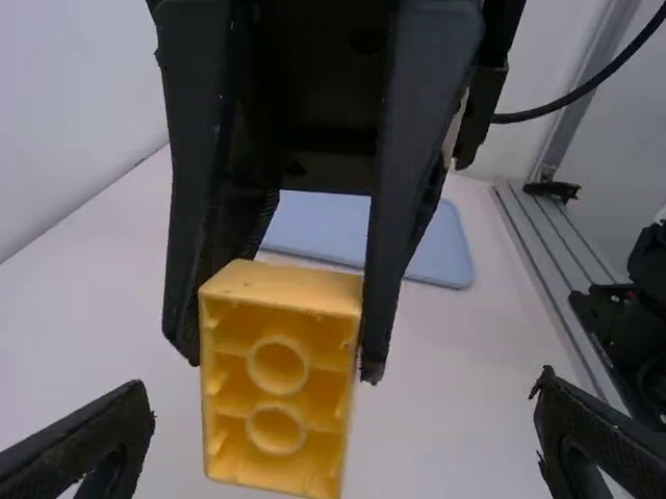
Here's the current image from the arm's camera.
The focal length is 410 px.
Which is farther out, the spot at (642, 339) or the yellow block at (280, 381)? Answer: spot at (642, 339)
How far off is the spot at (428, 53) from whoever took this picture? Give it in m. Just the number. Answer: 0.084
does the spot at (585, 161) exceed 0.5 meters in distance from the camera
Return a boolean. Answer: true
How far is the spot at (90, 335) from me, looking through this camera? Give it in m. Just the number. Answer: 0.396
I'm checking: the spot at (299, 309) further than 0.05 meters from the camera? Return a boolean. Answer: true
